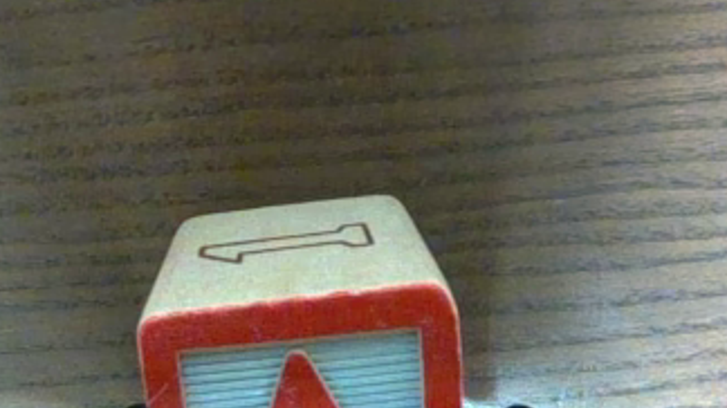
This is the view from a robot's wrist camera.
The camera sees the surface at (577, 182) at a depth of 10 cm.
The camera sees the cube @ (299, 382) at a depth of 7 cm.
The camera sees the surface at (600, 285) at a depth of 10 cm.
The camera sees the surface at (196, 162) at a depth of 9 cm.
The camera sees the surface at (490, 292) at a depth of 10 cm.
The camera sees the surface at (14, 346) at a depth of 10 cm.
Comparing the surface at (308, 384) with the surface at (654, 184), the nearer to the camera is the surface at (308, 384).
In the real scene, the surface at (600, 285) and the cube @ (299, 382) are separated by 5 cm, point to point.
